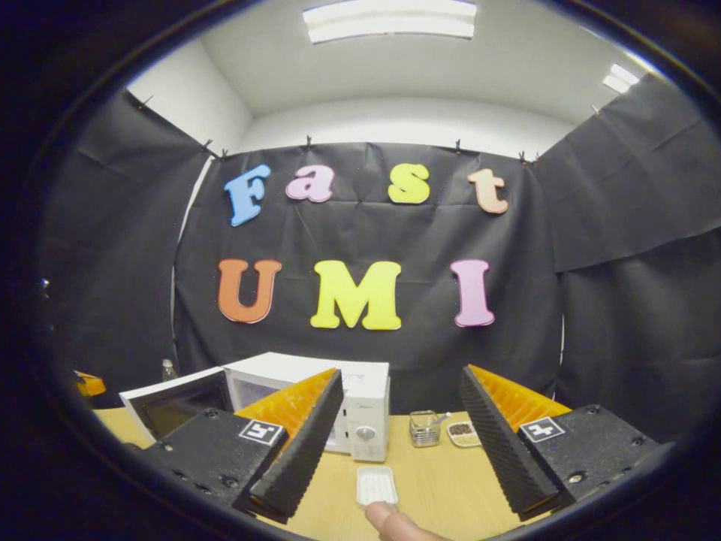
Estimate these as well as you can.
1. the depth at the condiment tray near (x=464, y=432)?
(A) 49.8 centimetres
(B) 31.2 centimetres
A
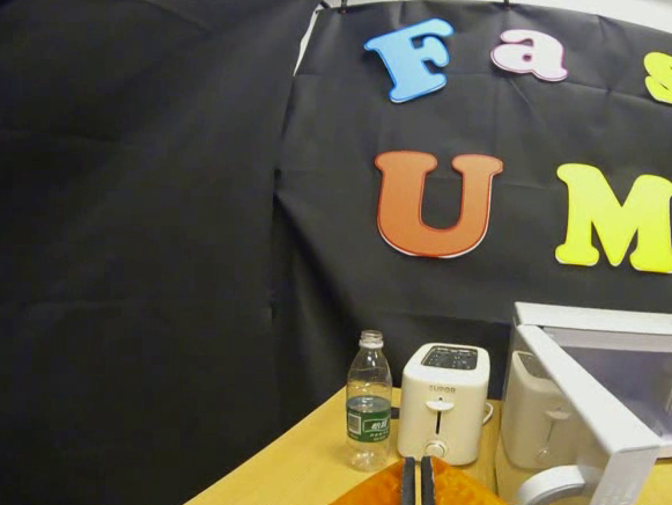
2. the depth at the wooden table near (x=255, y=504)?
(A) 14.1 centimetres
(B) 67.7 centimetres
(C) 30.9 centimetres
C
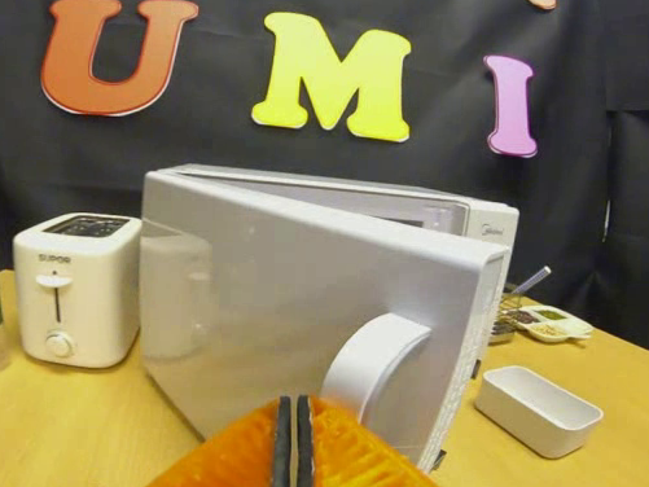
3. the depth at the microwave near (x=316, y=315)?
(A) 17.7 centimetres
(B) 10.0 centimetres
A
